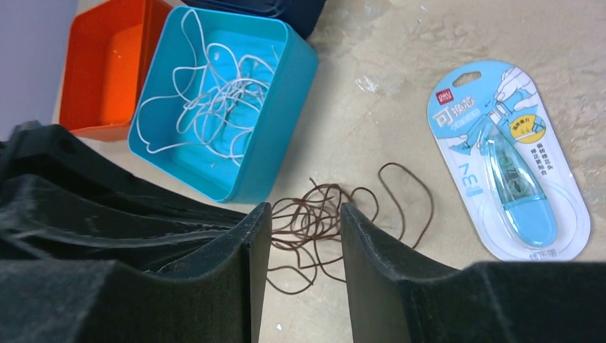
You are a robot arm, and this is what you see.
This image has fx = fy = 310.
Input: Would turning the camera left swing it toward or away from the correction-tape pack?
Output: Away from.
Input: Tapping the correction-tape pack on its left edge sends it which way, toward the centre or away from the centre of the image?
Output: Away from the centre.
